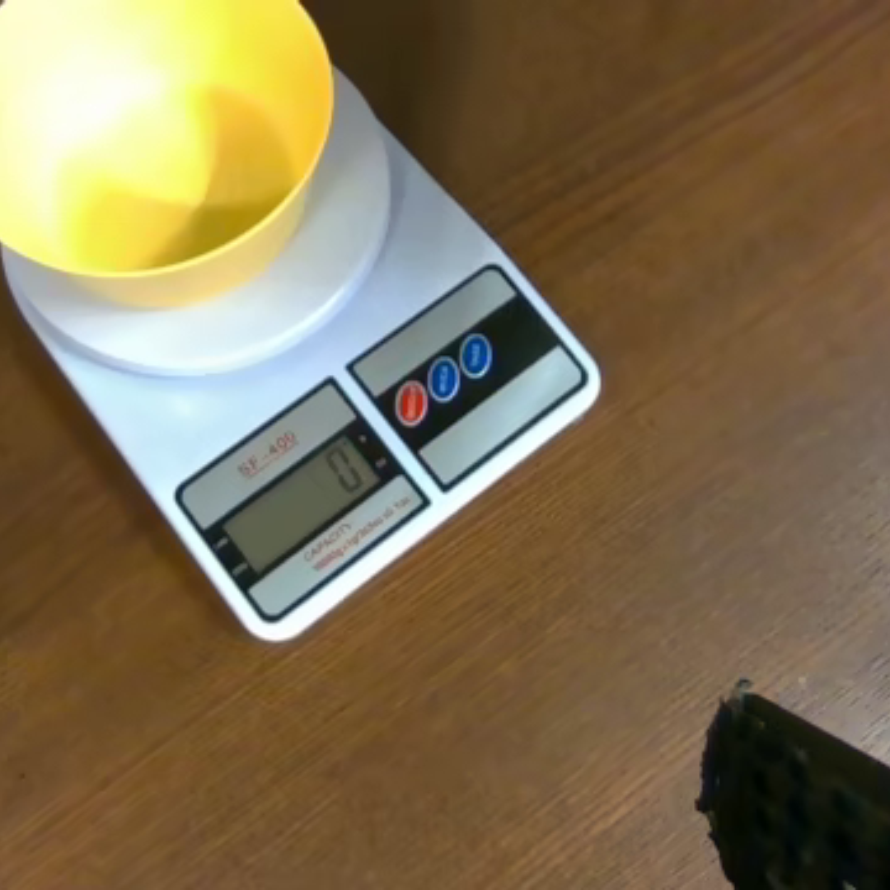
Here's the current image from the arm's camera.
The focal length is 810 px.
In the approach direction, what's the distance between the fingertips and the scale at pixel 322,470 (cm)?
About 17.1 centimeters, forward only.
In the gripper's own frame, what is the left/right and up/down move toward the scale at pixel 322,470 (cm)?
Go 0.7 centimeters to the left and 5.6 centimeters down.
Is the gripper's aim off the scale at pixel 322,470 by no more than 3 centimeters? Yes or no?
No
